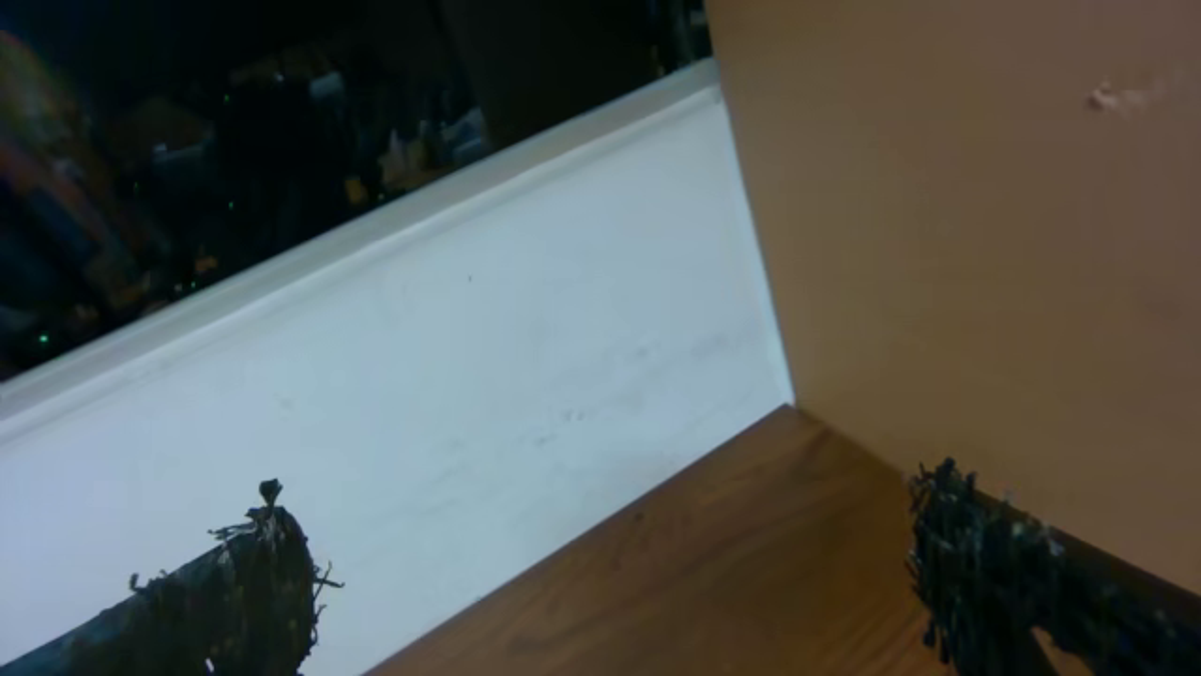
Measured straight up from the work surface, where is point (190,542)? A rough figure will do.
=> 23 cm
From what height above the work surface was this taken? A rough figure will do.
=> 48 cm
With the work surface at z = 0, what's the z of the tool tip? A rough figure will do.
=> 41 cm
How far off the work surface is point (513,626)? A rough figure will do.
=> 0 cm
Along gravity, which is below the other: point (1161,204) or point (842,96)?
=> point (1161,204)
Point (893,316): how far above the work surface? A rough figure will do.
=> 18 cm
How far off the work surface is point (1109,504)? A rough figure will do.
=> 10 cm
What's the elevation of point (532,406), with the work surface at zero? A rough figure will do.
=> 17 cm
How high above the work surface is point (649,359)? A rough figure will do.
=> 15 cm
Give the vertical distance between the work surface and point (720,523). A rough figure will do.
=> 0 cm
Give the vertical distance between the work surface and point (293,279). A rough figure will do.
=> 37 cm
